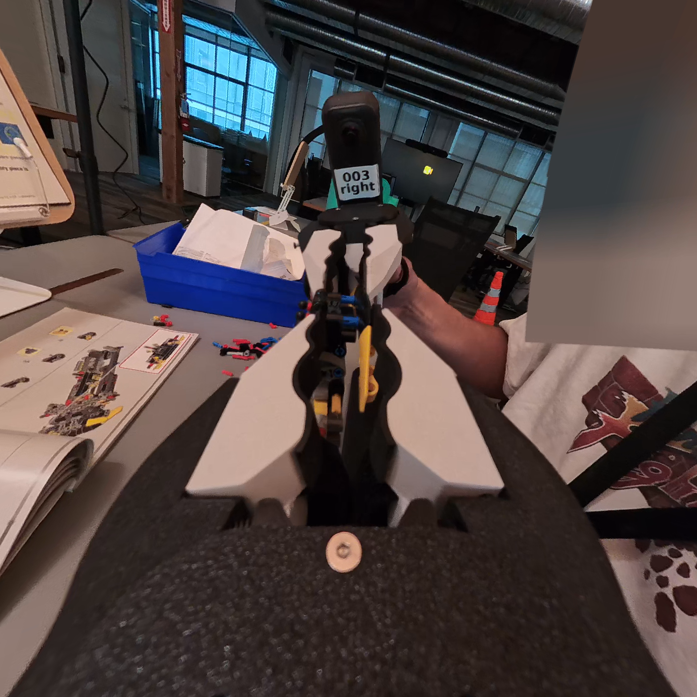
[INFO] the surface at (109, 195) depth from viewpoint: 341 cm
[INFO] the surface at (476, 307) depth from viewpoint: 393 cm
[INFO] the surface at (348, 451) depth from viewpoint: 35 cm
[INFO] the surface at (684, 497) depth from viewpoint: 18 cm
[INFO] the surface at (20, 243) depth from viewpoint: 191 cm
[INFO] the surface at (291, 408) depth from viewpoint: 8 cm
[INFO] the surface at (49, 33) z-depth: 323 cm
